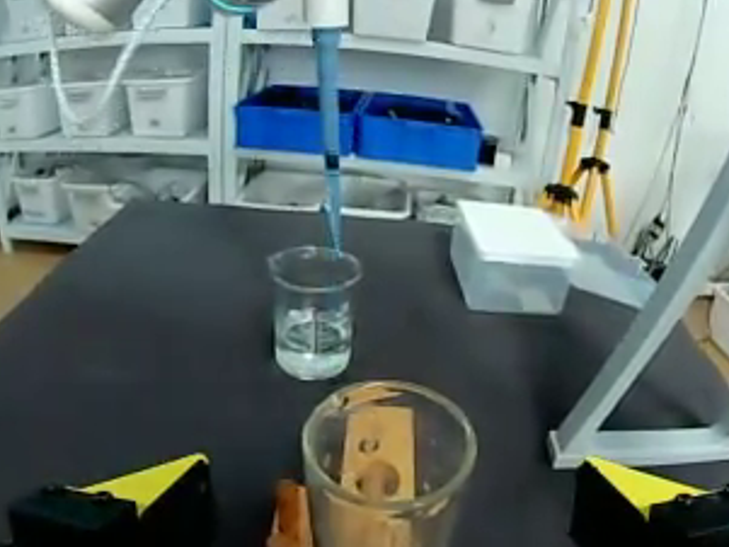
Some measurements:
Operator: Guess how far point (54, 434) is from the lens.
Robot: ~0.293 m
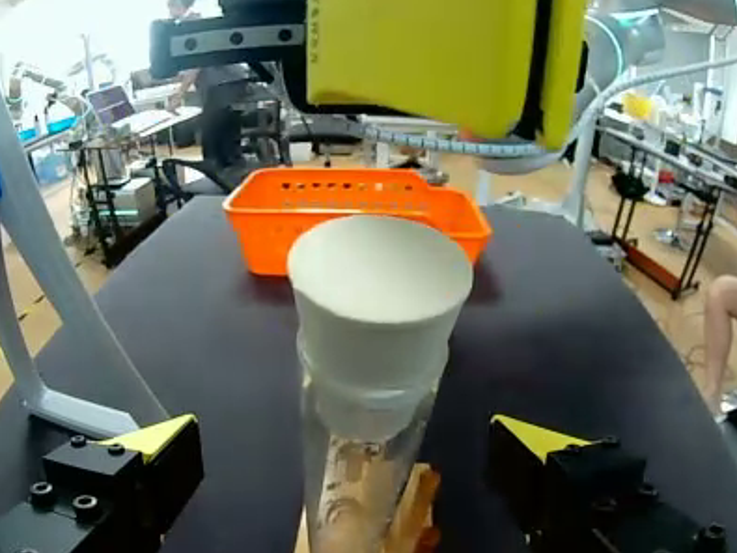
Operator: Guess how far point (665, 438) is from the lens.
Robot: ~0.256 m
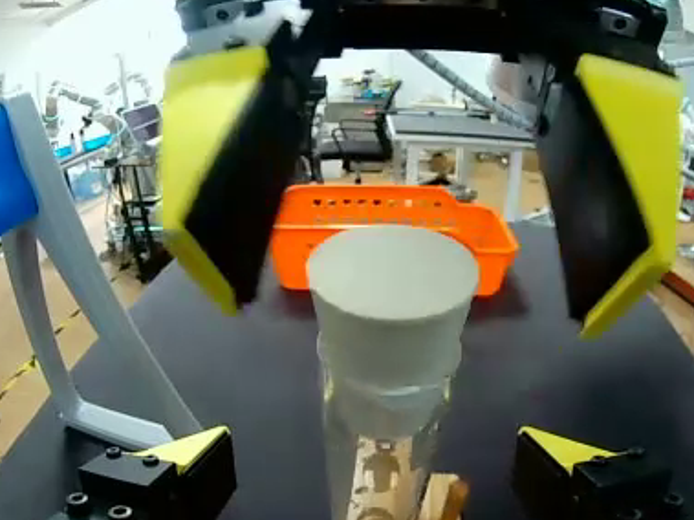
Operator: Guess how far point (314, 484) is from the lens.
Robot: ~0.239 m
